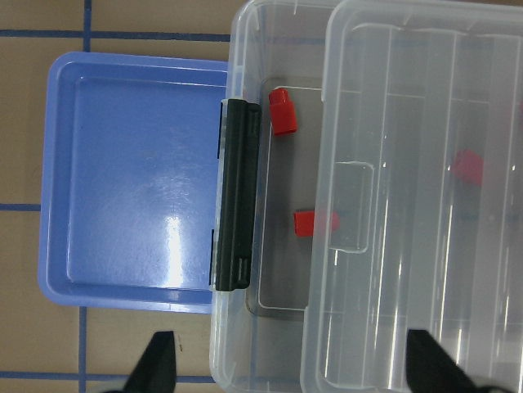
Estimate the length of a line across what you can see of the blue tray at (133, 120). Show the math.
True span ≈ 33.2 cm
Edges: (121, 307), (138, 56)
Span in pixels = √((138 − 121)² + (307 − 56)²) = 252 px
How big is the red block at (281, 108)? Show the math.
True span ≈ 6.0 cm
Edges: (278, 88), (286, 133)
Span in pixels = √((286 − 278)² + (133 − 88)²) = 46 px
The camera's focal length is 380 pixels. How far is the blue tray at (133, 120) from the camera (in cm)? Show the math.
Depth = focal length × true span / span in pixels = 380 × 33.2 / 252 = 50.1 cm
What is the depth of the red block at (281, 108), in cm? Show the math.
Depth = focal length × true span / span in pixels = 380 × 6.0 / 46 = 49.6 cm
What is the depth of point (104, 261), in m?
0.522
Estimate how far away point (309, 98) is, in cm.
52.0
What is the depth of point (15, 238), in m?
0.522
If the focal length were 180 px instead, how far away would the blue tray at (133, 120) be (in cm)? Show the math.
Depth = focal length × true span / span in pixels = 180 × 33.2 / 252 = 23.7 cm
